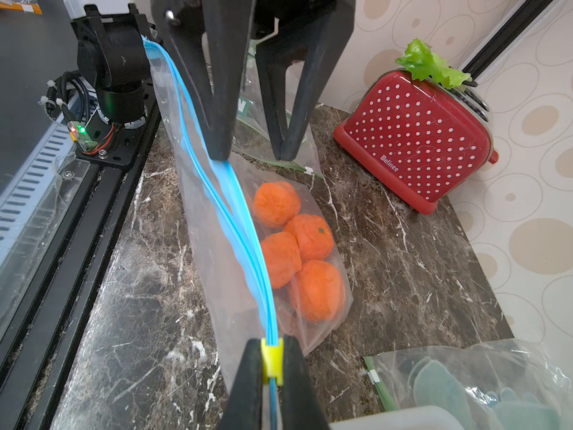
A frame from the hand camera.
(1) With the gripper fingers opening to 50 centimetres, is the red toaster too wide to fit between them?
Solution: No.
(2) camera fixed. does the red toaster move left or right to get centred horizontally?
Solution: Left.
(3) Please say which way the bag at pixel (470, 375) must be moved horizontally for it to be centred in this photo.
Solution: Left.
